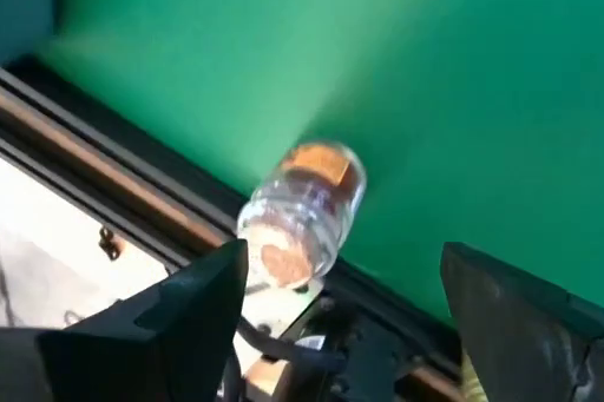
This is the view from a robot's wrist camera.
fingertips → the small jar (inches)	1
